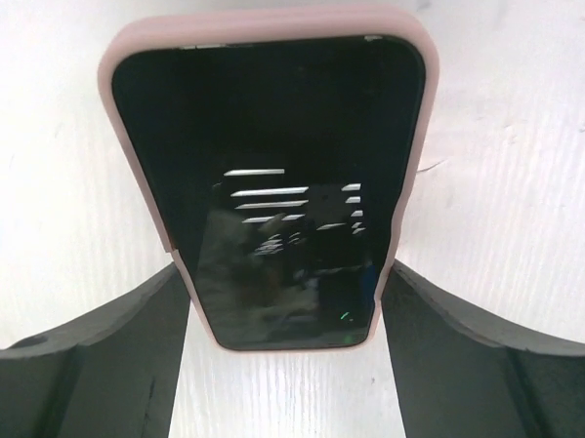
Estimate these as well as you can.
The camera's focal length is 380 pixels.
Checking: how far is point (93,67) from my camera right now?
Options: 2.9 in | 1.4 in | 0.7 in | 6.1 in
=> 6.1 in
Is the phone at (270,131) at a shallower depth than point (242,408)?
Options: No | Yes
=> Yes
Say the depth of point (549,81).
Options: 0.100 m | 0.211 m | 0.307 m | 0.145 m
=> 0.145 m
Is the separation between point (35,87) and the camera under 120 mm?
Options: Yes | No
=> No
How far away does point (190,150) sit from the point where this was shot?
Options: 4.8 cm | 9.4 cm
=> 9.4 cm
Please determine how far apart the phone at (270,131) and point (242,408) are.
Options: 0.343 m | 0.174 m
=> 0.174 m
